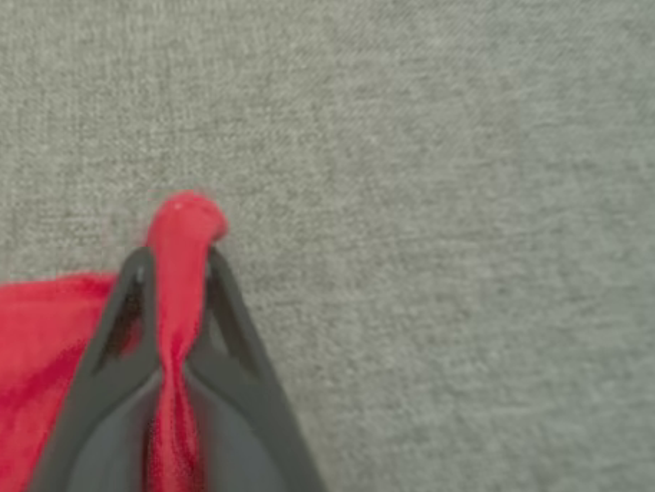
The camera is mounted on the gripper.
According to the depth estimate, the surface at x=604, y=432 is 9.9 cm from the camera.
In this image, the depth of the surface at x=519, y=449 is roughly 9.6 cm.
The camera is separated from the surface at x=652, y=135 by 12.4 cm.
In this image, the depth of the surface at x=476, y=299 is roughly 10.4 cm.
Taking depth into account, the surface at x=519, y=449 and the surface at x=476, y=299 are 2.0 cm apart.
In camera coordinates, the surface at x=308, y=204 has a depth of 10.7 cm.
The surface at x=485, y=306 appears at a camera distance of 10.4 cm.
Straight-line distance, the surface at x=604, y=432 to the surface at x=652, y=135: 5.0 cm.
